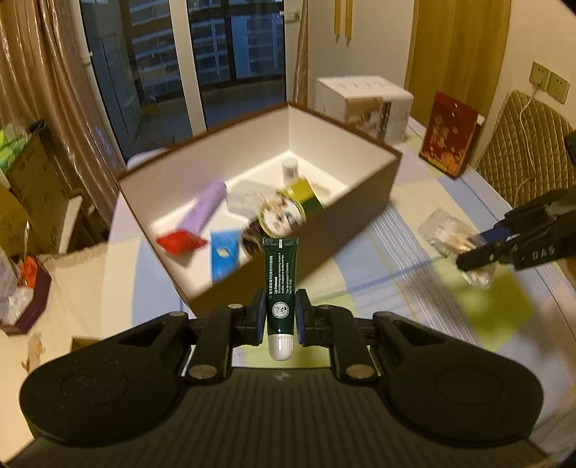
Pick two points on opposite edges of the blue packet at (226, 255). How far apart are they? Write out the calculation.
Actual size ≈ 4.1 cm
Opposite edges: (210, 255), (239, 255)
Apparent size = 239 − 210 = 29 px
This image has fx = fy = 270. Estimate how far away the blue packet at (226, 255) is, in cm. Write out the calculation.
Depth = focal length × actual size / apparent size = 270 × 4.1 / 29 = 38.2 cm
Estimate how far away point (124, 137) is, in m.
1.52
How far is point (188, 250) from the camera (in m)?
0.36
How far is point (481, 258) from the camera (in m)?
0.17
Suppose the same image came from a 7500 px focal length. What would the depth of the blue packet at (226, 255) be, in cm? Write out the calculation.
Depth = focal length × actual size / apparent size = 7500 × 4.1 / 29 = 1060.3 cm
